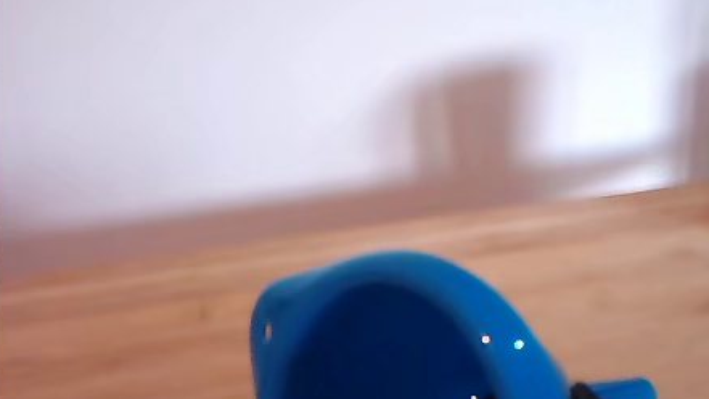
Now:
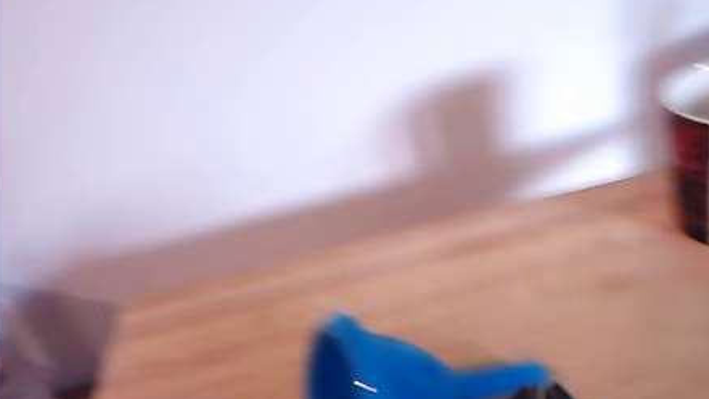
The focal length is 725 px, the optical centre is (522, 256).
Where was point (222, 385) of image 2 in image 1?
out of view
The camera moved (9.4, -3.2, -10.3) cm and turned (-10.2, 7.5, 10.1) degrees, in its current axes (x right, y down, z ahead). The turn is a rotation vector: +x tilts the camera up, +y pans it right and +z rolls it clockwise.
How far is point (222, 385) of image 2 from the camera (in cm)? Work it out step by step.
Match in image 1: out of view, so can't triangulate
Depth: about 31.8 cm
